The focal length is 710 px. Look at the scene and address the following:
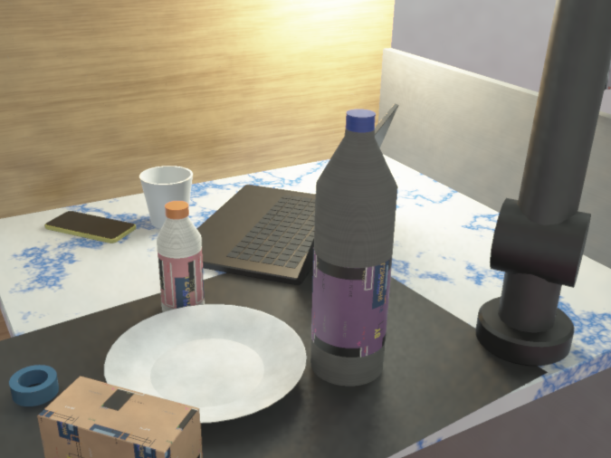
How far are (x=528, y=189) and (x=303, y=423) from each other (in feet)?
1.205

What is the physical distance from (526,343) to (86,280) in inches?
24.18

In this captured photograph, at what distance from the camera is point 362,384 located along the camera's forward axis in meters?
0.820

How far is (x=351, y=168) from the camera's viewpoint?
2.367ft

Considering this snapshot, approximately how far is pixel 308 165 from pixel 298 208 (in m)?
0.260

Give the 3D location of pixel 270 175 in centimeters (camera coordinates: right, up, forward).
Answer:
(-7.1, 10.9, 143.1)

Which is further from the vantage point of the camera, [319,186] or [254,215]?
[254,215]

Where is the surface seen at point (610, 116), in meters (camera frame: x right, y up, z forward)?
(0.453, 0.167, 1.054)

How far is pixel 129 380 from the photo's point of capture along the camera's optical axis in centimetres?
79.8

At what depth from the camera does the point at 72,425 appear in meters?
0.641

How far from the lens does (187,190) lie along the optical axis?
1.177 metres

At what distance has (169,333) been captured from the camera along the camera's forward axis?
2.915 ft

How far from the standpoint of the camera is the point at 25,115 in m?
1.172

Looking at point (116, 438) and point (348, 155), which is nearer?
point (116, 438)

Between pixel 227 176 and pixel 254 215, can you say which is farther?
pixel 227 176

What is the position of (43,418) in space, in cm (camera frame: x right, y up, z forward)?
(-24.1, -17.5, 65.1)

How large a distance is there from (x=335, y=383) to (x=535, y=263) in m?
0.269

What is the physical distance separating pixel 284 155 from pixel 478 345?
0.689 meters

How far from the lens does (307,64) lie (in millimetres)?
1407

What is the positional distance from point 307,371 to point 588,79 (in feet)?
1.491

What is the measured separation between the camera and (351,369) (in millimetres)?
808

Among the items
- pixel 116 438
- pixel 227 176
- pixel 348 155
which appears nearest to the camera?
pixel 116 438

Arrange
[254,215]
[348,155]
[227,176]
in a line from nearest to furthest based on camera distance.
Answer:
1. [348,155]
2. [254,215]
3. [227,176]
